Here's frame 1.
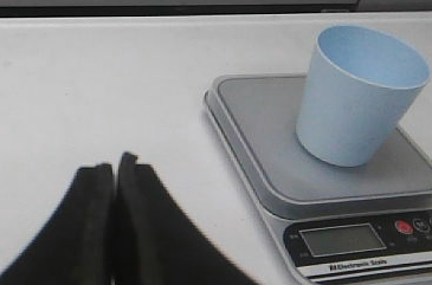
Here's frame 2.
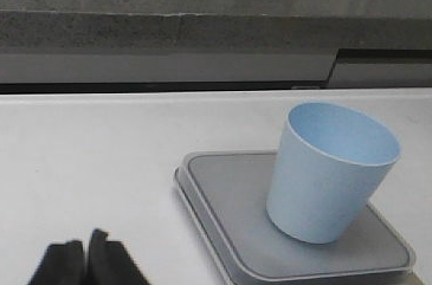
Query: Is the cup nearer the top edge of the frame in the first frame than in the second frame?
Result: Yes
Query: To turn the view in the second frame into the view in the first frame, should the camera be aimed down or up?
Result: Down
